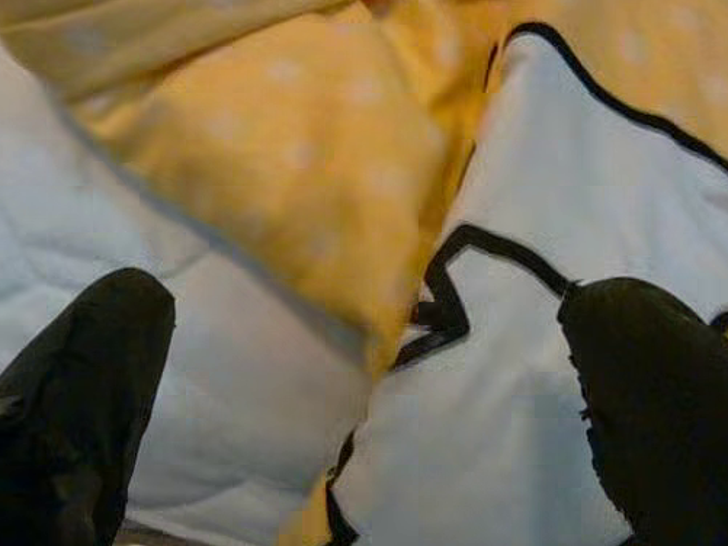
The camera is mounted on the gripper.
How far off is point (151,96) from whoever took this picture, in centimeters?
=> 18.7
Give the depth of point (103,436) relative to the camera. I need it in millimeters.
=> 70
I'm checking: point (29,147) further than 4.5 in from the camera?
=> yes
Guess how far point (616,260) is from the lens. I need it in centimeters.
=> 16.6
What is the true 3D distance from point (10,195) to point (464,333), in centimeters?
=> 17.1
